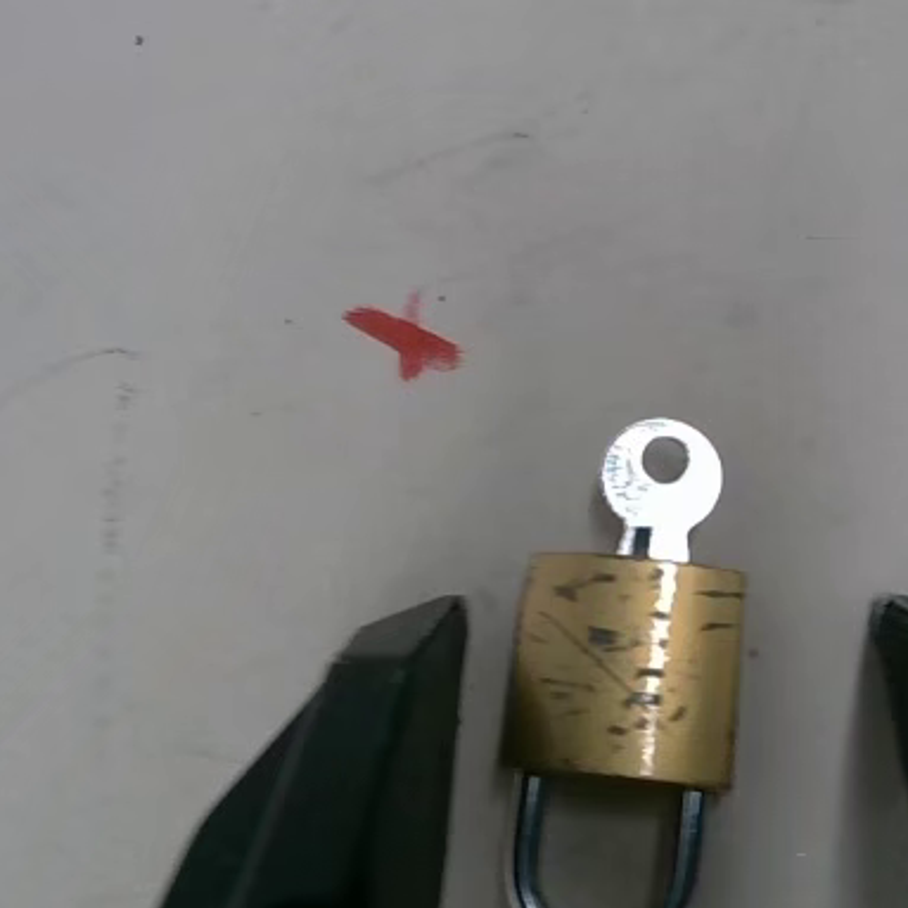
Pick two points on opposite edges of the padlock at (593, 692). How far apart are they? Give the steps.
Real span ≈ 2.3 cm
Endpoints: (511, 687), (736, 703)
Apparent span = √((736 − 511)² + (703 − 687)²) = 226 px
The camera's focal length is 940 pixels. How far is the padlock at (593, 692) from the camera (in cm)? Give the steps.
Distance = focal length × real span ÷ apparent span = 940 × 2.3 ÷ 226 = 9.6 cm
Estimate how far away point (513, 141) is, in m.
0.122
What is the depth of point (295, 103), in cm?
12.5
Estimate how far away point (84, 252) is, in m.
0.121
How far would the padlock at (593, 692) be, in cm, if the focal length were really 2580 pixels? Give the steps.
Distance = focal length × real span ÷ apparent span = 2580 × 2.3 ÷ 226 = 26.3 cm
